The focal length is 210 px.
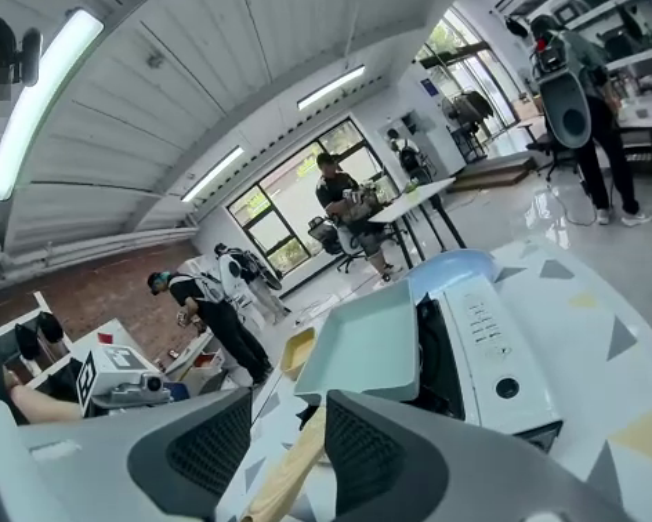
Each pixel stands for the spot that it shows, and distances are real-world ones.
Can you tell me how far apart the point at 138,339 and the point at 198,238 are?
2.83m

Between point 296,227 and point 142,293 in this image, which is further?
point 296,227

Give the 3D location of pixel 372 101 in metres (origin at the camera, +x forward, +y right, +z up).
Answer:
(3.693, 0.974, 3.112)

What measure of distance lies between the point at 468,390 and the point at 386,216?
1.78 meters

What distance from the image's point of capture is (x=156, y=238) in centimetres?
286.6

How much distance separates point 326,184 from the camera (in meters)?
2.13

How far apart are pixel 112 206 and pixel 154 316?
5.335 feet

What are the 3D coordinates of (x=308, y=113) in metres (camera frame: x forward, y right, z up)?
(3.681, -0.248, 2.829)

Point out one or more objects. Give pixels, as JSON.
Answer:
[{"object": "handle", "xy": [274, 488]}]

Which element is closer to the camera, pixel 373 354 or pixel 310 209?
pixel 373 354

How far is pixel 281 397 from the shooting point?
1.466ft

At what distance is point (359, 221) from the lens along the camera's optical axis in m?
2.31

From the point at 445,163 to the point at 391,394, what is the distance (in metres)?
4.58

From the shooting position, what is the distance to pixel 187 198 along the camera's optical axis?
2.68 m

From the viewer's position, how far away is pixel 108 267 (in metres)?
1.96

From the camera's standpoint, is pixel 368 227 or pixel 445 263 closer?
pixel 445 263

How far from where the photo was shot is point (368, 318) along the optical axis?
0.35 m

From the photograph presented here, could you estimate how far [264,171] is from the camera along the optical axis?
13.638 ft
